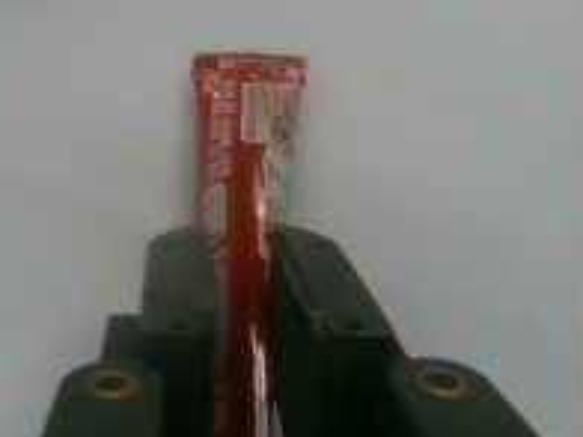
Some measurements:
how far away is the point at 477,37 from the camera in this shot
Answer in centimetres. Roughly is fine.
19
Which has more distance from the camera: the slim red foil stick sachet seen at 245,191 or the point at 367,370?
slim red foil stick sachet seen at 245,191
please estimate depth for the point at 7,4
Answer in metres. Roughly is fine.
0.16
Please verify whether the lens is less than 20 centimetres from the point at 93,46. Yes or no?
Yes
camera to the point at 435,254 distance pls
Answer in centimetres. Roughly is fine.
15
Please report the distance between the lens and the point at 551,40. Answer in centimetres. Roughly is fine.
20
